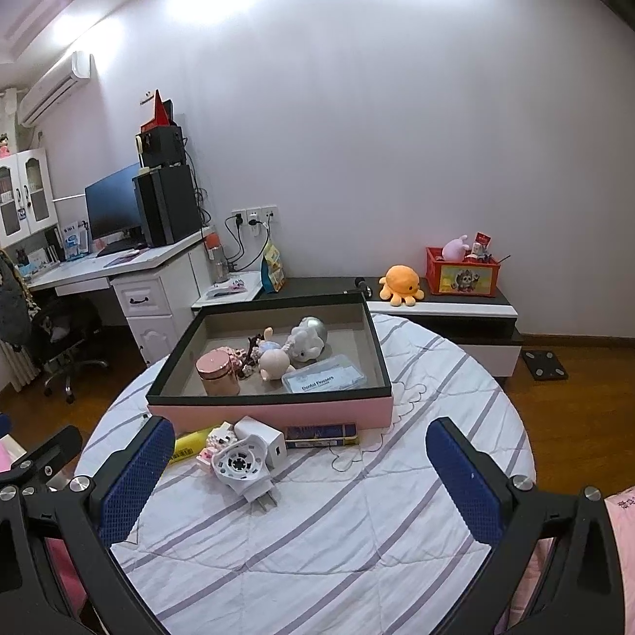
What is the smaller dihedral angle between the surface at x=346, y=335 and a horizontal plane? 3°
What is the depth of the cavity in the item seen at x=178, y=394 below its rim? 5.1 cm
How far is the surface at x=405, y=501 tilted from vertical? 90°
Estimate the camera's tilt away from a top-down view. 62°
